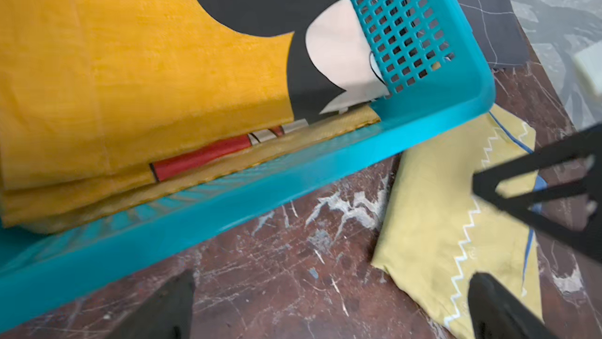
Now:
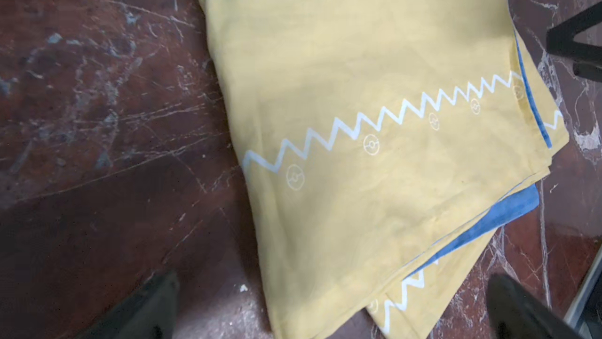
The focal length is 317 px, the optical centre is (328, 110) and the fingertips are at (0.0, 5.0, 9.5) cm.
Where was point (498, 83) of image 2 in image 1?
[473, 215]
